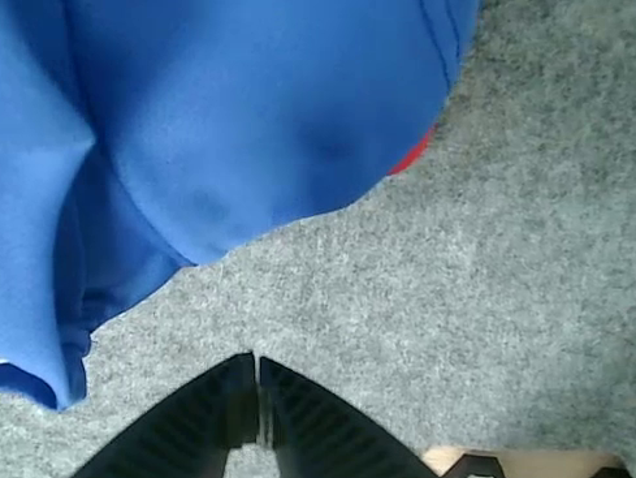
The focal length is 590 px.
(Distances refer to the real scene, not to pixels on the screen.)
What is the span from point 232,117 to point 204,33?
0.02 meters

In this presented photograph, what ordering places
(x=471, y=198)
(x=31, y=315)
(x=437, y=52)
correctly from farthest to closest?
(x=471, y=198)
(x=437, y=52)
(x=31, y=315)

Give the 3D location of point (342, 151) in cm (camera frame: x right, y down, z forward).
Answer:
(0.6, -2.1, 14.4)

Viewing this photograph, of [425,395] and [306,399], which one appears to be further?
[425,395]

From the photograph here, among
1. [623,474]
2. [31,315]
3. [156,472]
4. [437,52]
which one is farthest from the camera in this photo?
[623,474]

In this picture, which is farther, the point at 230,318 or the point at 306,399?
the point at 230,318

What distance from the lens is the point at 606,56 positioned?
18.6 centimetres

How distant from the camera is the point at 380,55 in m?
0.13

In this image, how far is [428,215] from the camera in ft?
0.65

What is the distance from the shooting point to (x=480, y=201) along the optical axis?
0.20 meters

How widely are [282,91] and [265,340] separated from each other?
10.9 centimetres

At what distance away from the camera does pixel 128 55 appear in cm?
11.4

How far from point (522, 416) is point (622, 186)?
0.289 ft

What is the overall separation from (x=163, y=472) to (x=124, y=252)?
0.07 meters

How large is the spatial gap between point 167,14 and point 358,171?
0.196 feet

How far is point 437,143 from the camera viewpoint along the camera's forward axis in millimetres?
192

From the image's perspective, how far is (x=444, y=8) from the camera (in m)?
0.13

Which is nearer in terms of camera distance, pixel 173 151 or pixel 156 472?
pixel 156 472

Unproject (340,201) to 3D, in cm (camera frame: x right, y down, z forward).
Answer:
(0.6, -1.0, 15.6)

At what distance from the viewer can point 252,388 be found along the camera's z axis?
119 millimetres

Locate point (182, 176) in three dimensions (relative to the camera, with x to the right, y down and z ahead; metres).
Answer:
(-0.031, -0.014, 0.133)

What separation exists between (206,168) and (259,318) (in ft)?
0.29

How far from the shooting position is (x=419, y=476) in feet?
0.30
